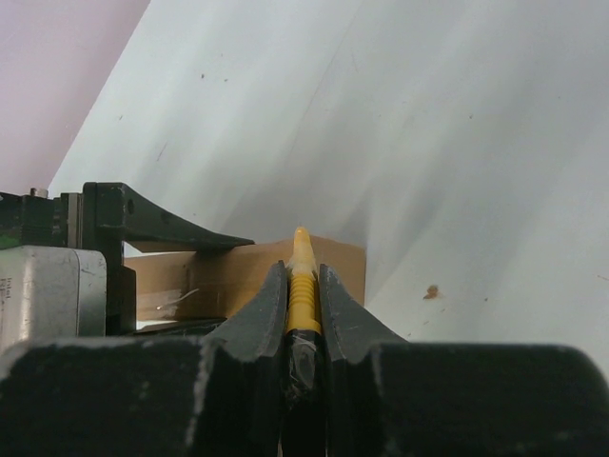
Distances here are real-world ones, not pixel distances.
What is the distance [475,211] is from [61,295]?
0.820 ft

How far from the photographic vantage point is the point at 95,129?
23.37 inches

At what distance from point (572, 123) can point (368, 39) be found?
196 millimetres

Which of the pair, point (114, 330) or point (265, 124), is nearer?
point (114, 330)

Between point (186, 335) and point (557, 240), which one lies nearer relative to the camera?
point (186, 335)

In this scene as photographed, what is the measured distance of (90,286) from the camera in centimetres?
11.8

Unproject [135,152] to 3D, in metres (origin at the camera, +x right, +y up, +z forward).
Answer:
(-0.240, 0.109, 0.513)

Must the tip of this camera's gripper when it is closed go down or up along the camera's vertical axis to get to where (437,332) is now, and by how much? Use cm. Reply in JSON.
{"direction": "down", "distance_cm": 5.4}

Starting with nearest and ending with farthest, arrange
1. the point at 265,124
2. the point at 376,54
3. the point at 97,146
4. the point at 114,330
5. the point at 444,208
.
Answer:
1. the point at 114,330
2. the point at 444,208
3. the point at 376,54
4. the point at 265,124
5. the point at 97,146

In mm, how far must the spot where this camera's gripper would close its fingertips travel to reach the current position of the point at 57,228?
105

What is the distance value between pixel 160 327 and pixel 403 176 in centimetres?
20.9

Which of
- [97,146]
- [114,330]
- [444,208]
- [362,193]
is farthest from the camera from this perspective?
[97,146]

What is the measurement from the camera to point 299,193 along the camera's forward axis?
34.9cm

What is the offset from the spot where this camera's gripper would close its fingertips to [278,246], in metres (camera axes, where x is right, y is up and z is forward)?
(-0.017, 0.008, 0.076)

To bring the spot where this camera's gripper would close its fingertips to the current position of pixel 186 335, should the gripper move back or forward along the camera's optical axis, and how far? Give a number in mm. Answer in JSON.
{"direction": "forward", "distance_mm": 54}

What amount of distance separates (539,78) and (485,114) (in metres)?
0.042

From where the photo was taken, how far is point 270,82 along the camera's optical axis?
16.12 inches

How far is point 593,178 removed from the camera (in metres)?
0.233

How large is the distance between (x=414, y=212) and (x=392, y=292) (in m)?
0.064

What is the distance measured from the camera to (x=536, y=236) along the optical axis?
0.242 metres

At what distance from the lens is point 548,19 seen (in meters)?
0.274

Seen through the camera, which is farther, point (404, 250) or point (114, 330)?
point (404, 250)

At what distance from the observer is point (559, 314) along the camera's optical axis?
22.5 centimetres

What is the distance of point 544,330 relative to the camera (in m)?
0.226

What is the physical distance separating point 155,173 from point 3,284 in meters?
0.401

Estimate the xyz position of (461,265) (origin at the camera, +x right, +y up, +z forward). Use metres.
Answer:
(0.107, -0.024, 0.261)

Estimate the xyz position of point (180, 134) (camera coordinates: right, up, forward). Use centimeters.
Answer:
(-16.3, 12.2, 47.0)
